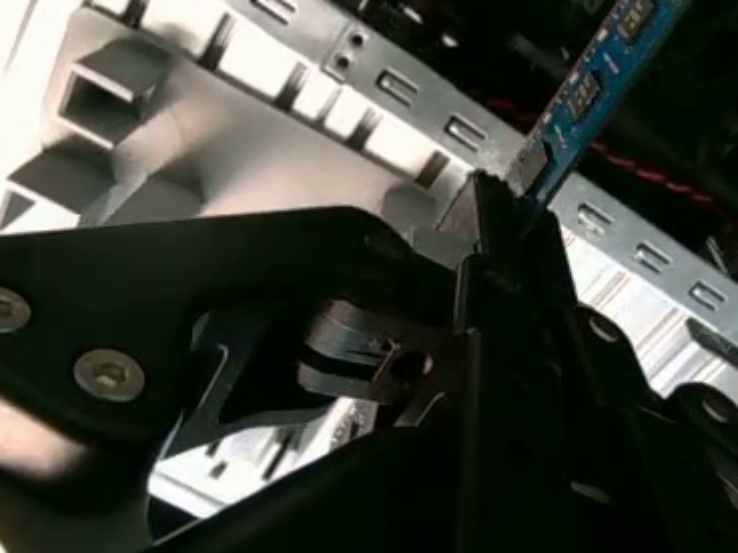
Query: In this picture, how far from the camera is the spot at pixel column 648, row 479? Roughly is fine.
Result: 0.09 metres.
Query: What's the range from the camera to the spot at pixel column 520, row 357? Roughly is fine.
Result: 0.10 metres.
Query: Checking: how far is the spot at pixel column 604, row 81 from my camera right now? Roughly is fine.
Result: 0.15 metres.
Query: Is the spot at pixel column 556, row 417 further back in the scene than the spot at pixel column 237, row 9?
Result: No.
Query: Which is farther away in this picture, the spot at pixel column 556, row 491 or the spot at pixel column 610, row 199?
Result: The spot at pixel column 610, row 199.
